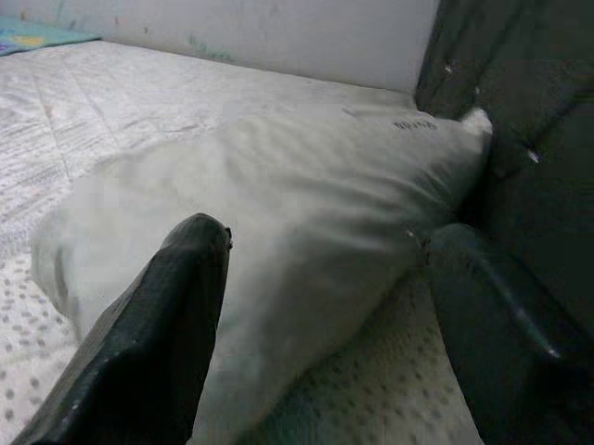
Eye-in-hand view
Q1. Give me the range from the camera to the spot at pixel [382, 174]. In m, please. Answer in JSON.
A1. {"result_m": 0.386}

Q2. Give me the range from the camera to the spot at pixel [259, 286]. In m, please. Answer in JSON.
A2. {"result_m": 0.239}

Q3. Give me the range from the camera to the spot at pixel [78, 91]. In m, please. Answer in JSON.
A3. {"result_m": 0.957}

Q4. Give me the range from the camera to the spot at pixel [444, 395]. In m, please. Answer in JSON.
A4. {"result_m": 0.351}

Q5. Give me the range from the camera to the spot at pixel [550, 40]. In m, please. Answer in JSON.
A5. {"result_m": 0.438}

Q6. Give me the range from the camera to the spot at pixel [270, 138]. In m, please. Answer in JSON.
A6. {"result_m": 0.388}

